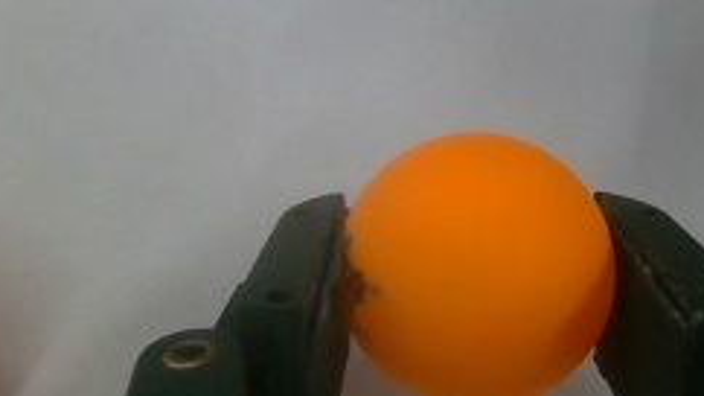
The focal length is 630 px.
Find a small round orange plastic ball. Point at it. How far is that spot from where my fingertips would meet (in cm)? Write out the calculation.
Where the fingertips would meet: at (461, 248), depth ≈ 11.4 cm
Small round orange plastic ball: at (481, 269), depth ≈ 6.8 cm
Forward = object depth - fingertip depth = 6.8 - 11.4 = -4.6 cm
Right of the fingertips ≈ -0.2 cm
Down from the fingertips ≈ -0.1 cm
Total distance = sqrt(forward^2 + right^2 + down^2) = sqrt((-4.6)^2 + (-0.2)^2 + (-0.1)^2) = 4.6 cm
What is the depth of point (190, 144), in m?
0.14
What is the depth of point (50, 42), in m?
0.15
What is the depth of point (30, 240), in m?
0.12
